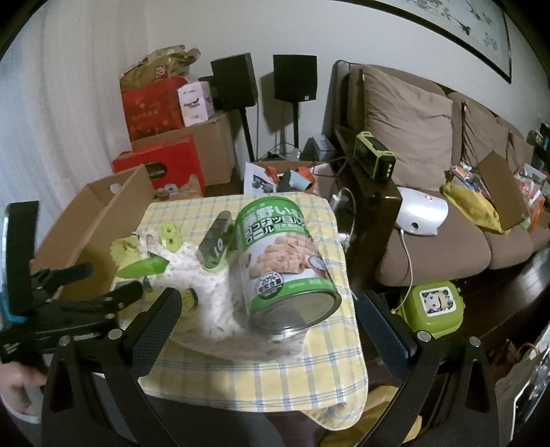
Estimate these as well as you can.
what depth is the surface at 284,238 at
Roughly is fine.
0.22 metres
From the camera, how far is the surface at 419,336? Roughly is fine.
0.06 metres
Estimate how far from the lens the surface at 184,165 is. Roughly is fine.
0.66 metres
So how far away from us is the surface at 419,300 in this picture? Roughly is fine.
0.53 metres
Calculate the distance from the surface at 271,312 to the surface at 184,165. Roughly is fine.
0.63 metres
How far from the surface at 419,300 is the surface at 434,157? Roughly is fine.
0.64 metres
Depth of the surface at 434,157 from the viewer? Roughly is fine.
0.70 metres
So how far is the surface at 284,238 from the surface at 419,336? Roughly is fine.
0.17 metres
